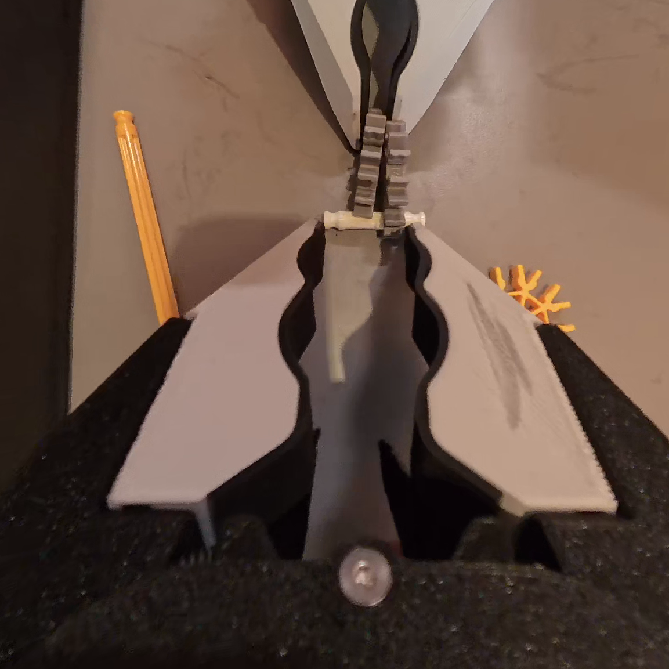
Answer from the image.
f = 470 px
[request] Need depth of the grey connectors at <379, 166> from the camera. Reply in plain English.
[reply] The estimated depth of the grey connectors at <379, 166> from the camera is 14.8 centimetres.
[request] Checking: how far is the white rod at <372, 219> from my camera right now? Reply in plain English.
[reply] The range from the camera to the white rod at <372, 219> is 14.4 centimetres.
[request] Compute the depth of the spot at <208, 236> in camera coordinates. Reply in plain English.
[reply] Along the camera's viewing axis, the spot at <208, 236> is 15.3 centimetres out.
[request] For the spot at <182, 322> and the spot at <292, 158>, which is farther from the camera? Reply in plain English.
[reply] As for the spot at <182, 322> and the spot at <292, 158>, the farther away is the spot at <292, 158>.
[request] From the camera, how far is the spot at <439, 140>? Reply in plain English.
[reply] By my estimate, the spot at <439, 140> is 15.6 centimetres from the camera.
